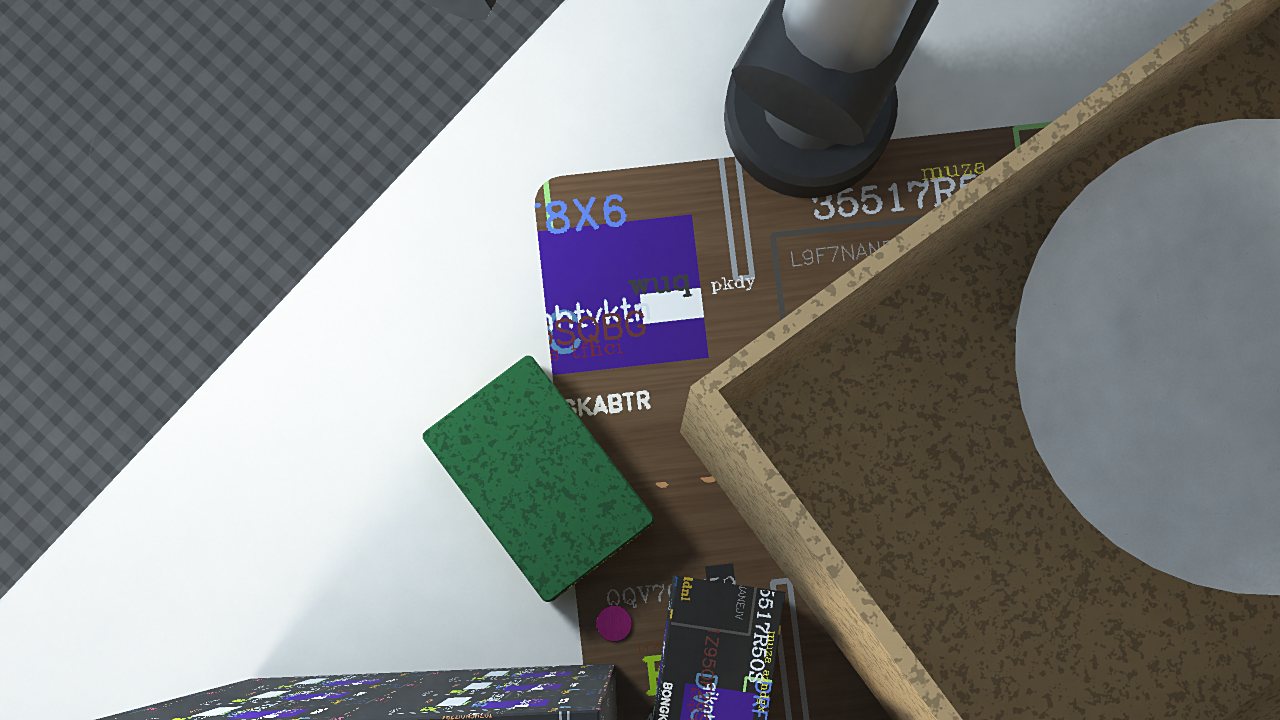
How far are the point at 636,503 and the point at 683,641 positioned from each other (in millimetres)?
98

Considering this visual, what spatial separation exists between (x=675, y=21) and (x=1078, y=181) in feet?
0.786

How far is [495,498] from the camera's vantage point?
0.867 m

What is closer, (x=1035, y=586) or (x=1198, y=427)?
(x=1198, y=427)

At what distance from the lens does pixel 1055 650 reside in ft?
2.898

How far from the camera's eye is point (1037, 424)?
81.4cm

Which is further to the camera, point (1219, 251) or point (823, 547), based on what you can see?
point (1219, 251)

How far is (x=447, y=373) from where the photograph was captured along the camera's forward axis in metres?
0.907

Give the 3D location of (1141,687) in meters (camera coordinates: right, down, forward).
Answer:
(0.265, 0.173, 0.881)

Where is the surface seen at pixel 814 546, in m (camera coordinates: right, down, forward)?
(0.071, 0.076, 0.675)

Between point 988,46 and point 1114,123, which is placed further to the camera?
point 988,46

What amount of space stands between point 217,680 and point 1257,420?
0.550 m

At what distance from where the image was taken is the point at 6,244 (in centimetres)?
169.4

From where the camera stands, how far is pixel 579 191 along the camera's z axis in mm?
919

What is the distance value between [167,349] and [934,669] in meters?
1.032

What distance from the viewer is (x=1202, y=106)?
0.921 metres

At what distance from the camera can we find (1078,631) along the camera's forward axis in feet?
2.902

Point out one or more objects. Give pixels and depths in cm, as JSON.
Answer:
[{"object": "sponge", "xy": [538, 478], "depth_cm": 86.9}]
